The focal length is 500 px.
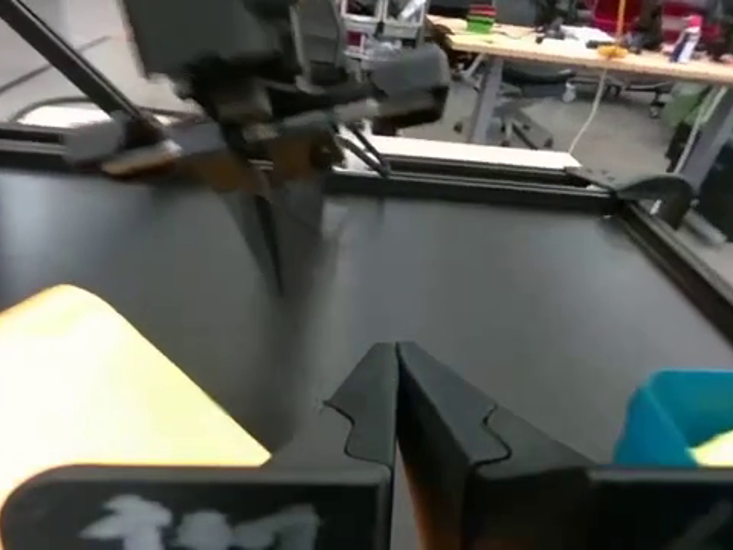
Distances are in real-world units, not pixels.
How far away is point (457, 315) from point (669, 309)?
7.56 inches

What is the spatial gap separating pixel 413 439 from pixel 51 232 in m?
0.419

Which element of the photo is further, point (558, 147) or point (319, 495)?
point (558, 147)

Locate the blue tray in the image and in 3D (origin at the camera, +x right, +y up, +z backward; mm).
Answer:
(727, 416), at (200, -78, -281)

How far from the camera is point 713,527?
0.037 metres

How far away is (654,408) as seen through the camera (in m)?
0.240

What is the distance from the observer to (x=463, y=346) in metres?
0.358

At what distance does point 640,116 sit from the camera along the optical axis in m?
3.790

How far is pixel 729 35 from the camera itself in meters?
2.115

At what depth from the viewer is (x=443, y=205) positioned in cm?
53.3

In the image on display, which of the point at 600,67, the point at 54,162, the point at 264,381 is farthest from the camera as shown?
the point at 600,67

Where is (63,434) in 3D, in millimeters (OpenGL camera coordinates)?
(-162, -85, -255)

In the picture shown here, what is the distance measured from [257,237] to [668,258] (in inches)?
16.62

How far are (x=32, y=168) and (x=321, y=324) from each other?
360 millimetres

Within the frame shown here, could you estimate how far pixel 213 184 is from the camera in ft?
0.761

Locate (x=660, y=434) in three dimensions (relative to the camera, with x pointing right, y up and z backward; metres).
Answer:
(0.137, -0.075, -0.235)

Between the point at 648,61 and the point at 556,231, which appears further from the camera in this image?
the point at 648,61

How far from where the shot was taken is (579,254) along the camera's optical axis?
1.595 ft
